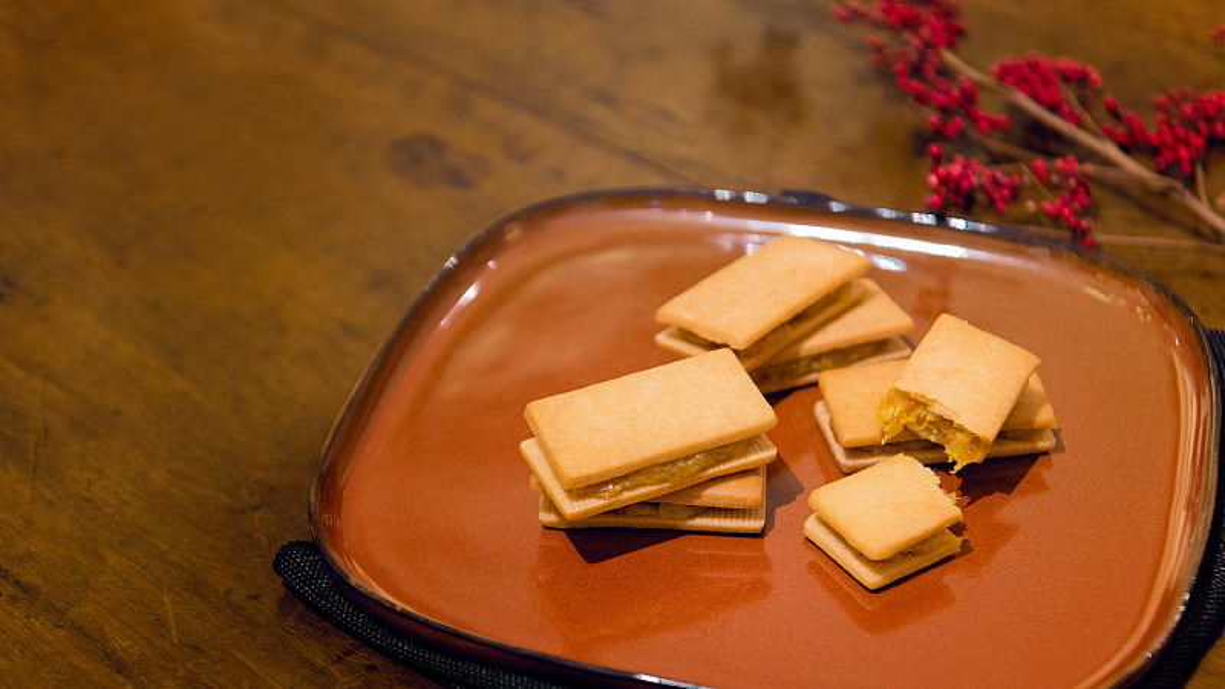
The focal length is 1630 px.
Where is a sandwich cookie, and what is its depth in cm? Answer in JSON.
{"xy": [648, 434], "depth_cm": 43.7}
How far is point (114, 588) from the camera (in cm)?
47.1
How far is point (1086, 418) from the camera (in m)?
0.474
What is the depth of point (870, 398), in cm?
46.7
